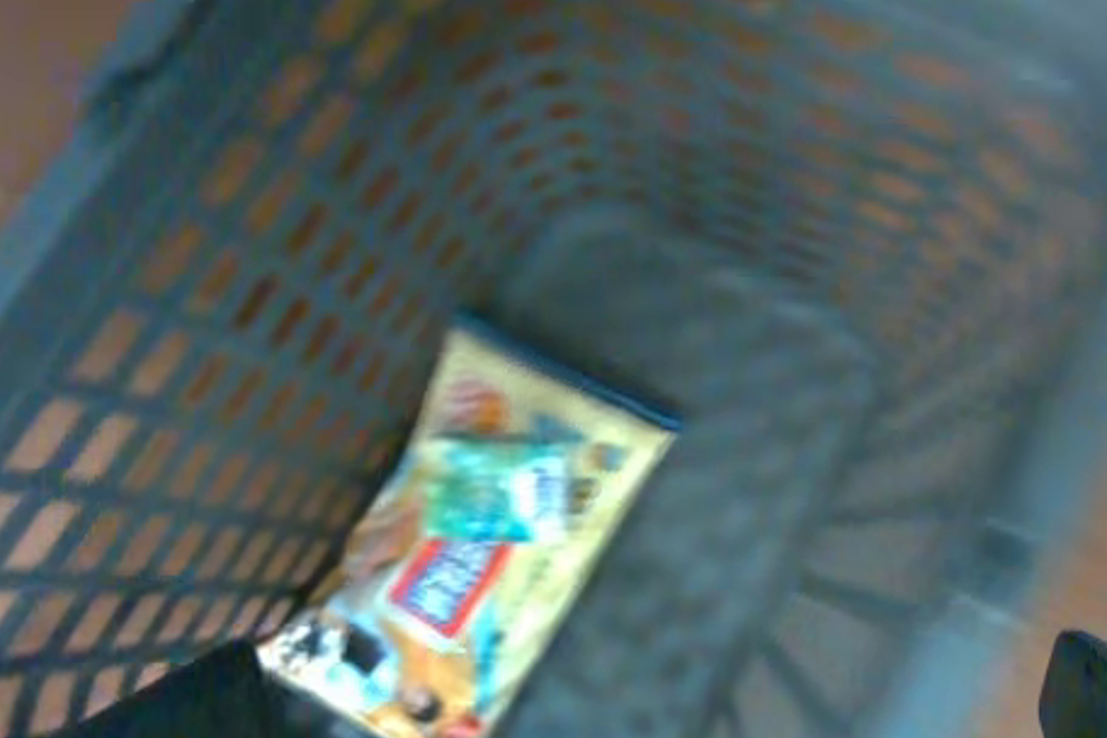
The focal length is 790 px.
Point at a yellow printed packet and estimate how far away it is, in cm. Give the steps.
Location: (413, 646)
Edge pixels: (362, 725), (566, 369)
Size in the image = √((566 − 362)² + (725 − 369)²) = 410 px
Physical size ≈ 21.0 cm
Distance = focal length × physical size / size in the image = 790 × 21.0 / 410 = 40.5 cm
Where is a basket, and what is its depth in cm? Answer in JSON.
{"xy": [824, 192], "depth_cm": 34.6}
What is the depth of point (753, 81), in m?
0.301
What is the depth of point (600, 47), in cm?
33.1
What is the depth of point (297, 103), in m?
0.285
